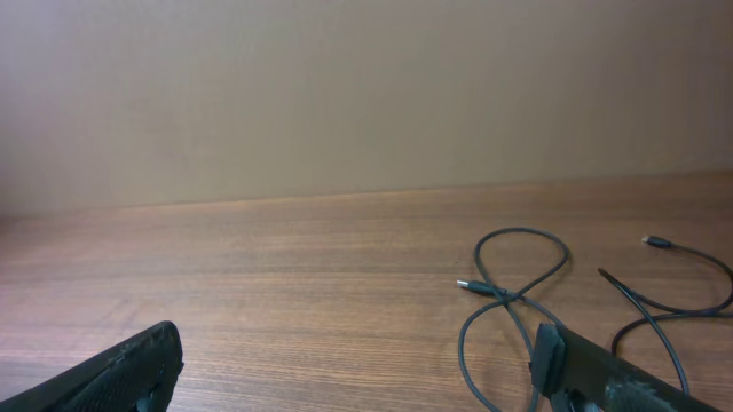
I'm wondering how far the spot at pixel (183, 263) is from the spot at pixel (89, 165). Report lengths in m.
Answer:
~0.400 m
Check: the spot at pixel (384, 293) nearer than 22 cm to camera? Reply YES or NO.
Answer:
NO
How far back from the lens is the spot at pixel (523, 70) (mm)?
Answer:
~523 mm
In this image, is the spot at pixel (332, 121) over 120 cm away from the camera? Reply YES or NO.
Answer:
NO
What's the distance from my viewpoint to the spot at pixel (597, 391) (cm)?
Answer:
~7.3 cm
